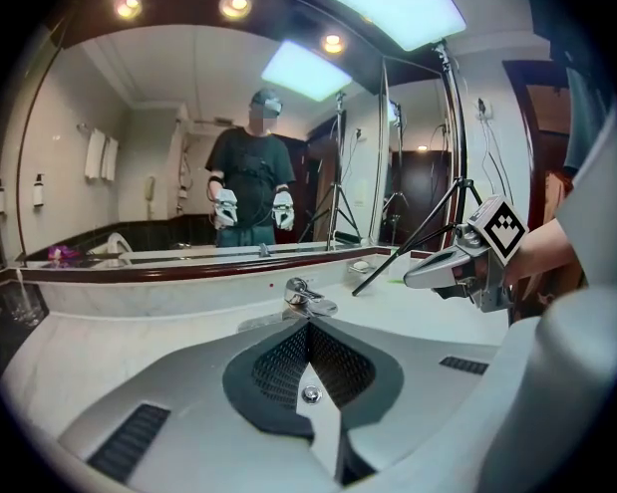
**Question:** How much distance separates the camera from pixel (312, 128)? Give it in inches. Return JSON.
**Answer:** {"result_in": 62}

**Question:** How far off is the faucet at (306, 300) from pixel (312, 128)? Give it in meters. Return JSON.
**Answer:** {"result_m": 2.03}

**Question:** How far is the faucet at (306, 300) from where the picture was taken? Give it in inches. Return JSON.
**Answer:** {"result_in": 13}

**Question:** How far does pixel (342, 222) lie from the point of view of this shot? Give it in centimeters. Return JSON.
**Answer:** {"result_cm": 117}

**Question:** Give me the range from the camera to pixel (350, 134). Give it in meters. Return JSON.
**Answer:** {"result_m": 1.03}

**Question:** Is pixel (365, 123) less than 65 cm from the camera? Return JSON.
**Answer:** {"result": false}

